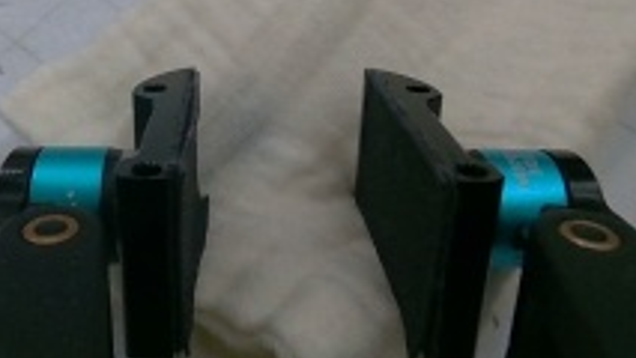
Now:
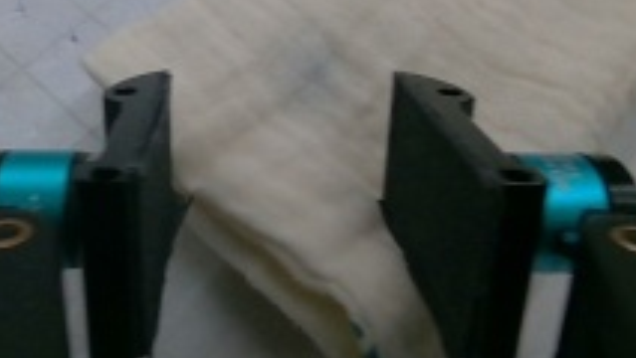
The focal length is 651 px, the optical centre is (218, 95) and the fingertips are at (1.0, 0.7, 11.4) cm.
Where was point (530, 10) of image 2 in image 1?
[505, 15]
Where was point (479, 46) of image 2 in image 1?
[453, 52]
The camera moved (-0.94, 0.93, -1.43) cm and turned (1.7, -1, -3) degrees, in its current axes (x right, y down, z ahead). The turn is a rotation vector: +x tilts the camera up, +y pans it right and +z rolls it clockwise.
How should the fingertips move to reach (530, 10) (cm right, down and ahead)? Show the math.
In image 1: (505, 15)
Lens distortion: small
Corrected for the turn = (505, 15) rotated by (-1.7, 1, 3) degrees = (521, 49)
Shift in y = 49 - 10 = 39 px
Pixels from centre = 49 - 95 = -46 px
Depth = (focal length · move down - pixels from centre · move ahead) / shift = (651 · 0.93 - (-46) · (-1.43)) / 39 = (605.43 - 65.78) / 39 = 539.65 / 39 = 13.8 cm
Right of the camera = (x - centre x) · depth / focal length = (530 - 218) · 13.8 / 651 = 6.6 cm
Down from the camera = (y - centre y) · depth / focal length = (10 - 95) · 13.8 / 651 = -1.8 cm
From the fingertips = (right, down, depth) - fingertips = (6.6, -1.8, 13.8) - (1.0, 0.7, 11.4) = (5.6, -2.5, 2.4) cm
Between the fingers? no
